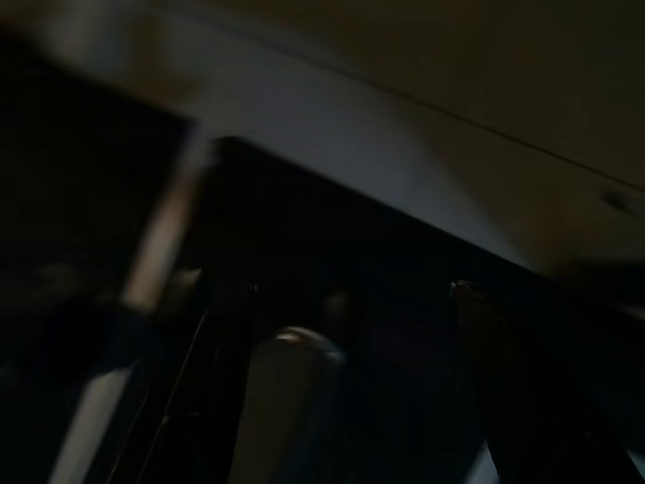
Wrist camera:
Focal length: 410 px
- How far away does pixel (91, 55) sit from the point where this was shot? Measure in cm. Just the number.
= 81.4
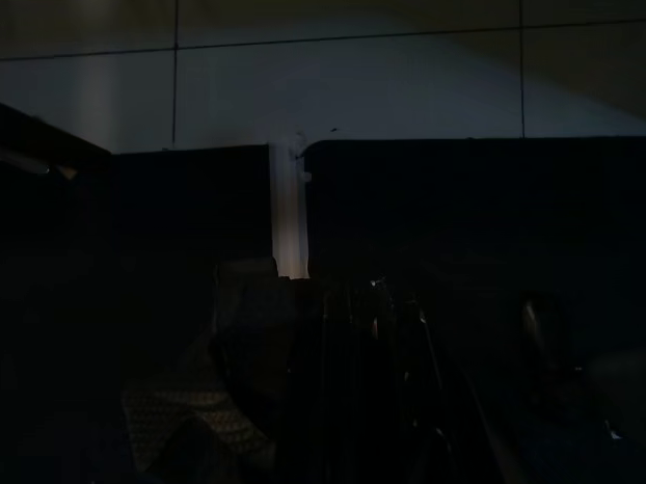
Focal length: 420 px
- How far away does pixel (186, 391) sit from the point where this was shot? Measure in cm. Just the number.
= 9.5
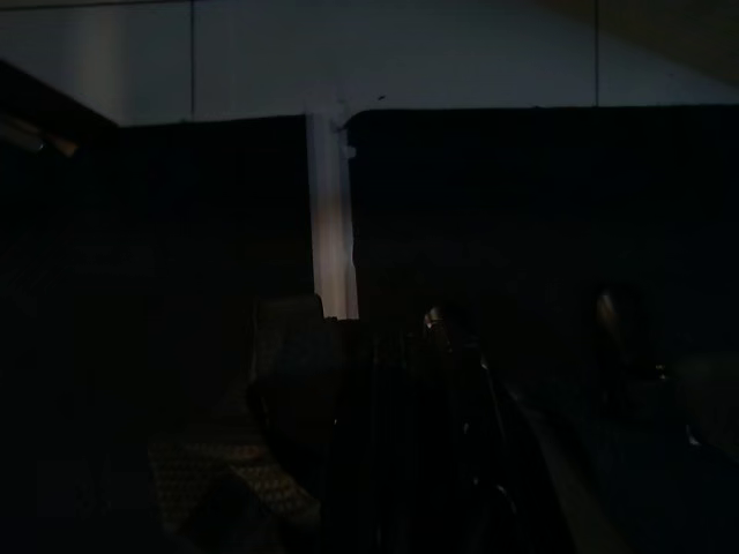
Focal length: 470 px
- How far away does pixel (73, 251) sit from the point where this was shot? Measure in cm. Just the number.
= 69.7
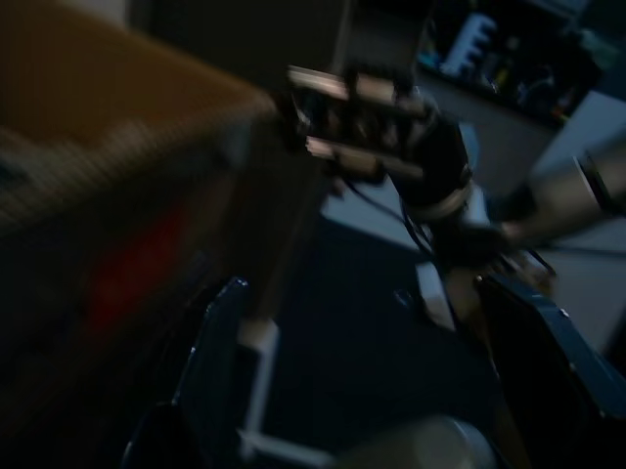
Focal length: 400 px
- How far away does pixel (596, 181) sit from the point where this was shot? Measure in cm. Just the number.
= 31.8
